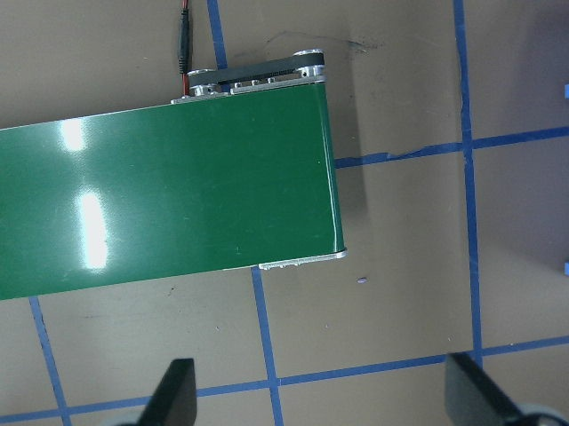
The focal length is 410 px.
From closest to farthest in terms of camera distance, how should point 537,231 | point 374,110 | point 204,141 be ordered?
point 204,141
point 374,110
point 537,231

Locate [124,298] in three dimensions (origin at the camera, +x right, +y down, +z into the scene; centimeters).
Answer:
(-18.1, 9.7, 45.1)

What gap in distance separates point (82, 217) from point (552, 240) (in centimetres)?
48.3

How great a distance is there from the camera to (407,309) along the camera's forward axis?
1.515 feet

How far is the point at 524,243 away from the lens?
1.479ft

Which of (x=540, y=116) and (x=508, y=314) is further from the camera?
(x=508, y=314)

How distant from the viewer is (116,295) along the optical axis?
0.450m

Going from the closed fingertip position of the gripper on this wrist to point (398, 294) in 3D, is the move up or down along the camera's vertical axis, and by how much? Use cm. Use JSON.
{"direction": "down", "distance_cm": 3.4}

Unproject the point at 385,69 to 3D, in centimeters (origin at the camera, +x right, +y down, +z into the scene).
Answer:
(9.6, -14.2, 41.3)

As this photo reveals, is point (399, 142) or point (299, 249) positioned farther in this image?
point (399, 142)

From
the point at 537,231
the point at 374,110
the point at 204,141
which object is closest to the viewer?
the point at 204,141

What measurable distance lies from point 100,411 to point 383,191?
411 mm

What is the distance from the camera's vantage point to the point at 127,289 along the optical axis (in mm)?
449

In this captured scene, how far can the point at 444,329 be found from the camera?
468mm

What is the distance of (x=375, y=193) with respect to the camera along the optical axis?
0.436 m

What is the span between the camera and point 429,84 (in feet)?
1.366

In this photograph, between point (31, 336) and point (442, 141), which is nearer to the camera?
point (442, 141)

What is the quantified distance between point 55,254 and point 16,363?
0.625ft

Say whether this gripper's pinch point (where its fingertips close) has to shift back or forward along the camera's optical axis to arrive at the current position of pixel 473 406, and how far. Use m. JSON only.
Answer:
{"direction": "back", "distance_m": 0.037}

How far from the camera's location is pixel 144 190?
0.364 m

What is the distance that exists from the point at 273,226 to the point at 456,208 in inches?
8.16

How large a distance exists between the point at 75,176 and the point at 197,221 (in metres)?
0.114

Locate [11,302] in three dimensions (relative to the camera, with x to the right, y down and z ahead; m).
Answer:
(-0.307, 0.101, 0.449)

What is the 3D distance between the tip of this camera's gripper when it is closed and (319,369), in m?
0.338

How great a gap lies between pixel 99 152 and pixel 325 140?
7.80 inches

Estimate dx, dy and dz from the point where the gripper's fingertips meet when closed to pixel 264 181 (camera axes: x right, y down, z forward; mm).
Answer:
(-33, -86, 205)

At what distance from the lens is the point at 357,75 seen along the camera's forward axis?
0.413 metres
